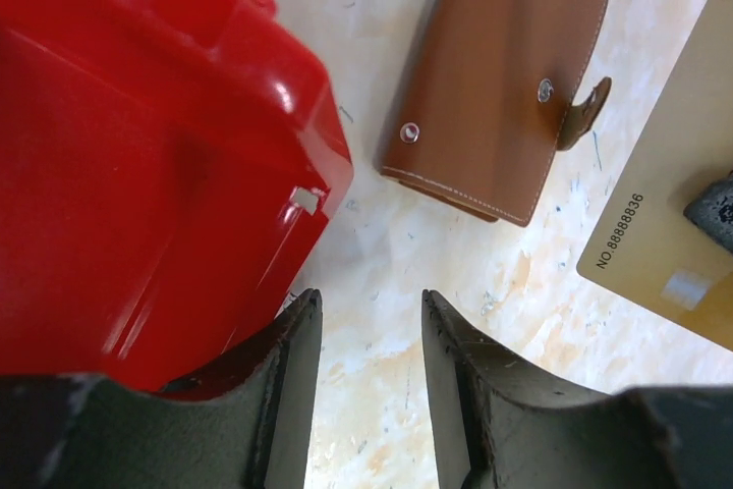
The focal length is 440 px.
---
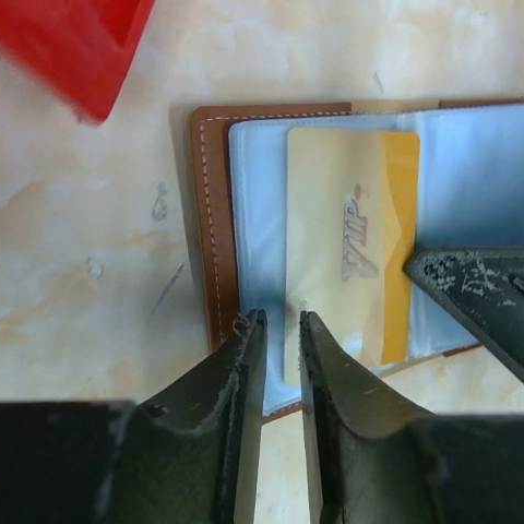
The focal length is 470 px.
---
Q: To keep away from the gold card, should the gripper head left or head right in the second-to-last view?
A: Left
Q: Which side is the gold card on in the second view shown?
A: Right
